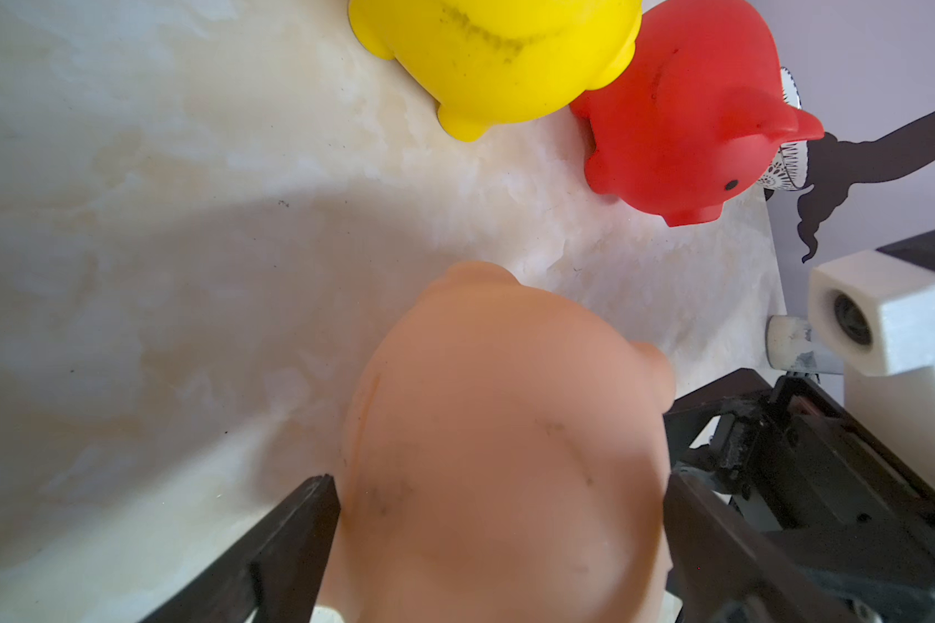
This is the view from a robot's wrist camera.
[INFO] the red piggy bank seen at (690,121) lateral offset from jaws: Right by 0.10 m.
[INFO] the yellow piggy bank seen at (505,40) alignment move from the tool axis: Right by 0.00 m; up by 0.10 m.
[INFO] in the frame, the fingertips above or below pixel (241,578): Above.
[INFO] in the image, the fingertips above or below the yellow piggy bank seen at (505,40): Below.
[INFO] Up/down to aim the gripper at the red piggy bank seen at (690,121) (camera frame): Up.
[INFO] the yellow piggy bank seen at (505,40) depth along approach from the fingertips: 0.08 m.
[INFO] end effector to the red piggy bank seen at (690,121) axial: 0.14 m.
